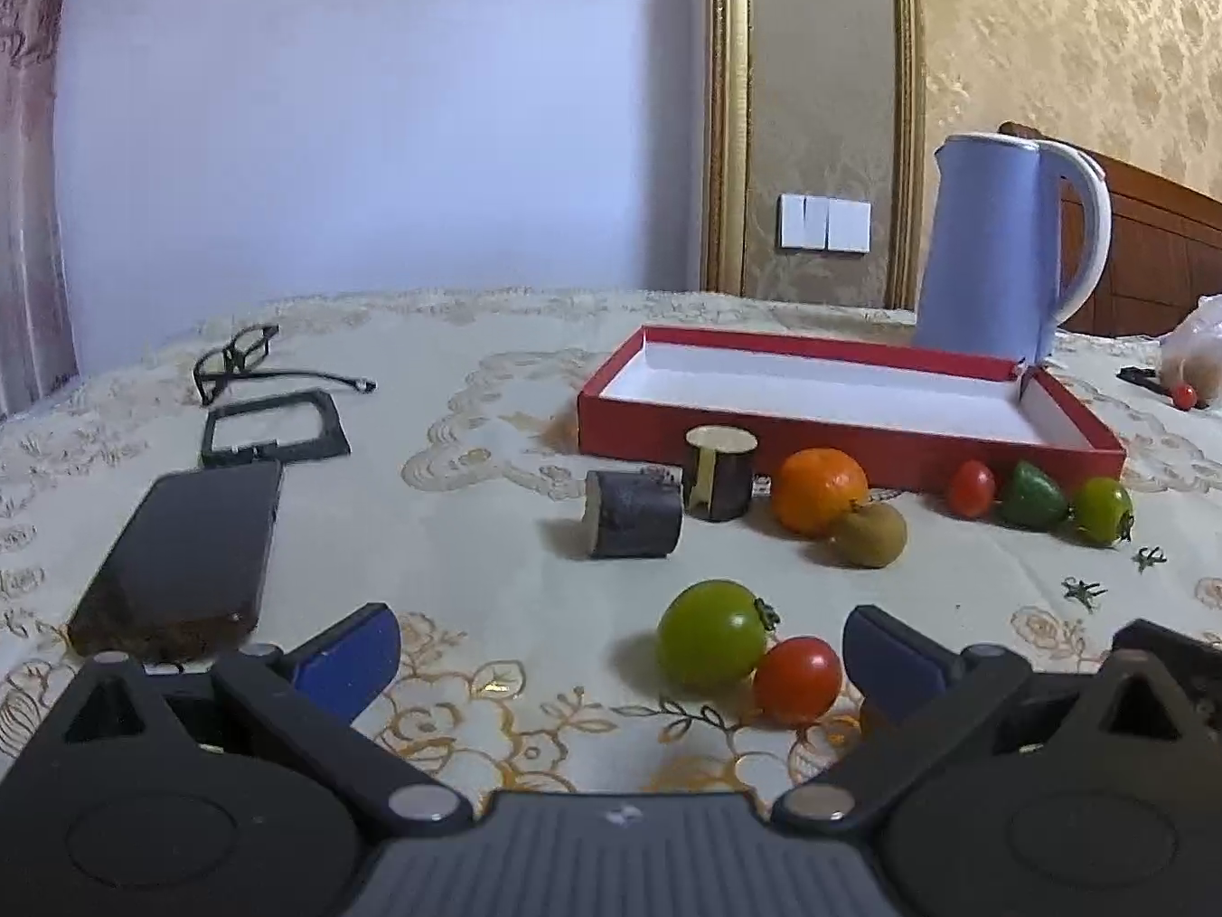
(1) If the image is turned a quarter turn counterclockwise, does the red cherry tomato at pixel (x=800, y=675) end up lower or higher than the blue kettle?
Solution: lower
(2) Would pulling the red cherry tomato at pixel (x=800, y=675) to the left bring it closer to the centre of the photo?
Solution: yes
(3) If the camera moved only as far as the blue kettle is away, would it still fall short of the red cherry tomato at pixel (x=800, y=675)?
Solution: no
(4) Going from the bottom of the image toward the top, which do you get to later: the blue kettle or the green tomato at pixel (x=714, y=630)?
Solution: the blue kettle
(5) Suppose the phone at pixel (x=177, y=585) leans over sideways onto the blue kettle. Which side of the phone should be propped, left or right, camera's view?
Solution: right
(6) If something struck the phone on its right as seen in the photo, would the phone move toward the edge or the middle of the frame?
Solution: the edge
